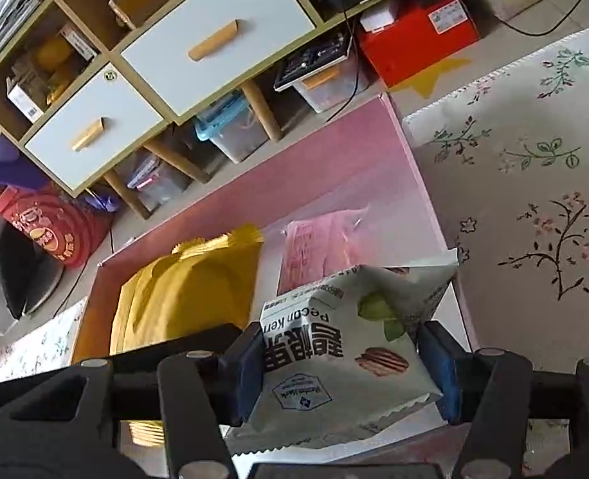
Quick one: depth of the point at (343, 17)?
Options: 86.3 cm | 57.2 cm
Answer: 86.3 cm
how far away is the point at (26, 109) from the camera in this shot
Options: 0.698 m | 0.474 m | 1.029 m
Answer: 1.029 m
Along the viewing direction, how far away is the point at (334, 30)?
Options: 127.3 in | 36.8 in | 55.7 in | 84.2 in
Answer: 36.8 in
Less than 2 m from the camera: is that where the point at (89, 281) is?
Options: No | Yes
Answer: Yes
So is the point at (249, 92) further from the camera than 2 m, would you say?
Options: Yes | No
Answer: No
